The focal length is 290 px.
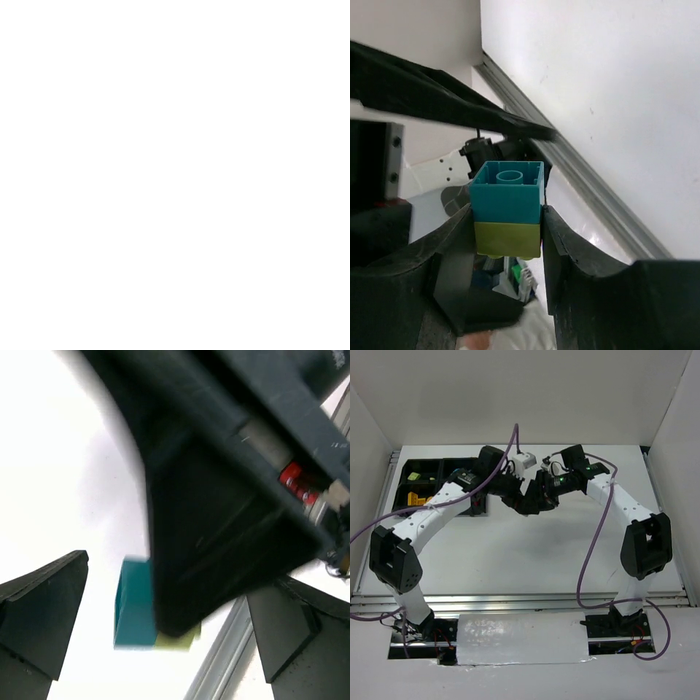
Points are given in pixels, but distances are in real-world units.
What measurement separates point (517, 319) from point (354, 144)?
11.5cm

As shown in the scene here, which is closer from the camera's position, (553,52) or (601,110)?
(601,110)

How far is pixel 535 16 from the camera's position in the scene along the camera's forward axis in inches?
17.39

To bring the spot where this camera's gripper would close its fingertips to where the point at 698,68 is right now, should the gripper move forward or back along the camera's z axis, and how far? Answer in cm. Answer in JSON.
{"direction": "forward", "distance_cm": 10.4}

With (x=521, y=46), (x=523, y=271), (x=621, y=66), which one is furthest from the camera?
(x=523, y=271)

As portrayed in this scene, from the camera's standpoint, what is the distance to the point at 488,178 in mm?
149

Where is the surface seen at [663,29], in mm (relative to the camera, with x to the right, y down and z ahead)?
(131, -137, 268)

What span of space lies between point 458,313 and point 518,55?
50.7 cm

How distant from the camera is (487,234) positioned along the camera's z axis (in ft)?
0.447

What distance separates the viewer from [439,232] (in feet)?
0.329

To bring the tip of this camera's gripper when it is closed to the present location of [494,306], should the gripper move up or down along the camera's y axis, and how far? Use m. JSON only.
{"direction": "down", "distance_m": 0.044}

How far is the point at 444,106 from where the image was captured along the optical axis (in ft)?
0.332

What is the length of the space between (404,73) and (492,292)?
0.112 m

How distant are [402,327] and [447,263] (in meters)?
0.026

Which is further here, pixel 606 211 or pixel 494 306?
pixel 606 211

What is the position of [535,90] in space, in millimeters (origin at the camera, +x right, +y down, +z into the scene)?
(19, -153, 519)

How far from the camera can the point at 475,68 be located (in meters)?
0.743

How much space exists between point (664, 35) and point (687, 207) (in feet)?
0.585

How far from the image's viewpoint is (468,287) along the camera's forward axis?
118 mm

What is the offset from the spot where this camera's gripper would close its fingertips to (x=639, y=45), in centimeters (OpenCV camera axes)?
(12.7, -15.4, 14.8)

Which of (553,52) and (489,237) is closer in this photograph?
(489,237)

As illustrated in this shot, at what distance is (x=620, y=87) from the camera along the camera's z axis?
340mm

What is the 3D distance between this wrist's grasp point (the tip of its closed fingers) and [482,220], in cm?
2.0

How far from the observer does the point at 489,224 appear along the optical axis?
5.26 inches

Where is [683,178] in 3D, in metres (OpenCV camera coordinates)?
(0.168, 0.004, 0.303)

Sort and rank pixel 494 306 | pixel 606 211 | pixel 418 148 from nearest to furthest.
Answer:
1. pixel 494 306
2. pixel 606 211
3. pixel 418 148

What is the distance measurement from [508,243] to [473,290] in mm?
32
